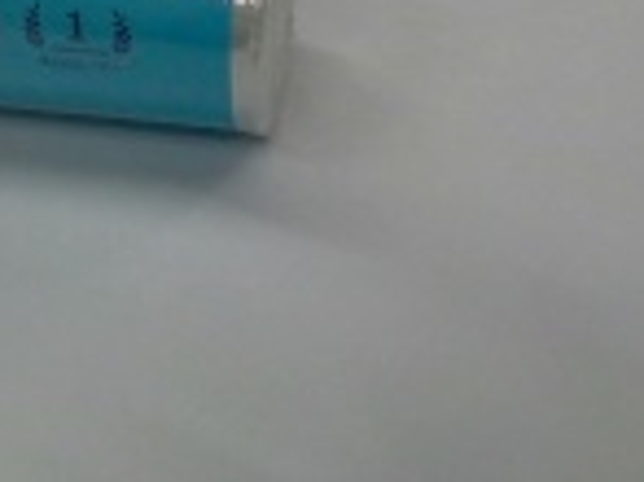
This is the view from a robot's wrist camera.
How far away does the spot at pixel <554, 335> sit from the point where this was shot in millimetres?
Along the camera's viewing axis, the spot at pixel <554, 335> is 186 millimeters out.
Relative to the camera, is the spot at pixel <335, 361> nearer than the spot at pixel <611, 111>?
yes
Depth to the spot at pixel <295, 203>, please. Use millimetres.
The spot at pixel <295, 203> appears at a camera distance of 205 millimeters.
Could you estimate how far the spot at pixel <400, 116> is from the camera in millimetres?
The picture puts the spot at pixel <400, 116> at a depth of 225 millimeters.
Give me the depth of the spot at pixel <234, 326>. Use millimetres.
The camera sees the spot at pixel <234, 326> at a depth of 183 millimeters.
How far from the spot at pixel <234, 326> is the spot at pixel <554, 335> in millimetres?
The distance of the spot at pixel <554, 335> from the spot at pixel <234, 326> is about 61 millimeters.
what depth is the spot at pixel <449, 326> at
Use millimetres.
The spot at pixel <449, 326> sits 186 millimeters from the camera.
